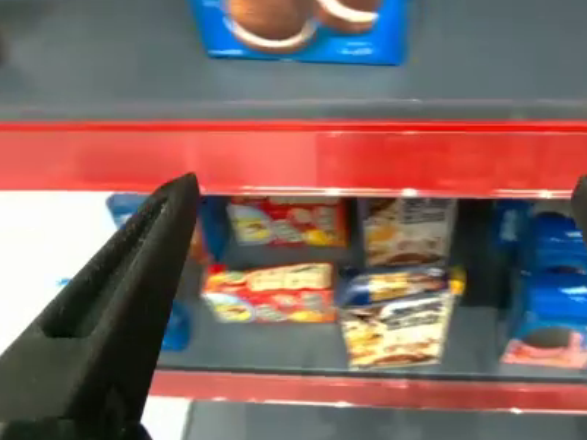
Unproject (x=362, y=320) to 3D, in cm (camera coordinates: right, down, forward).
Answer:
(6.7, 9.8, 46.0)

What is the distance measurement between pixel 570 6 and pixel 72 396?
0.309 metres

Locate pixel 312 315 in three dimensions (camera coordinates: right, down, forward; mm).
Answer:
(24, 114, 577)

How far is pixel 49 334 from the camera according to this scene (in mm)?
85

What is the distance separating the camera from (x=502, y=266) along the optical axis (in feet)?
1.974

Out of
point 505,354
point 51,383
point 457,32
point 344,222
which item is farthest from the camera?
point 344,222

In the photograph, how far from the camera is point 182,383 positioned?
23.79 inches

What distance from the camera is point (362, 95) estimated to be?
23.6 cm

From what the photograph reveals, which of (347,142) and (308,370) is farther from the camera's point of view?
(308,370)

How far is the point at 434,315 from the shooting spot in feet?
1.518

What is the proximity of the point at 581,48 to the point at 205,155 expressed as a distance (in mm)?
207

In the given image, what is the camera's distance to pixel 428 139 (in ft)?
0.753

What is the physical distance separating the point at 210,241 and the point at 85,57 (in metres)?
0.378

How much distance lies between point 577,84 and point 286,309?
0.415 m

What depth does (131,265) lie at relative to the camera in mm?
98

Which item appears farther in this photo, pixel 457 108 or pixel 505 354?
pixel 505 354

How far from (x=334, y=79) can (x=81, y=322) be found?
19.1 centimetres

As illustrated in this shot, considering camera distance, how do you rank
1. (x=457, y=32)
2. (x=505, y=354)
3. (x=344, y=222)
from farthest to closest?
1. (x=344, y=222)
2. (x=505, y=354)
3. (x=457, y=32)

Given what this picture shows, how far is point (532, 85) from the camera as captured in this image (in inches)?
8.83

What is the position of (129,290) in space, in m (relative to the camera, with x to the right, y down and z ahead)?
(-0.030, 0.013, 0.092)

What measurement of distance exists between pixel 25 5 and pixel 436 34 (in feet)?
0.885

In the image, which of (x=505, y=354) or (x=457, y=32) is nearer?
(x=457, y=32)

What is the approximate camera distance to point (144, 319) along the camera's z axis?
96 millimetres
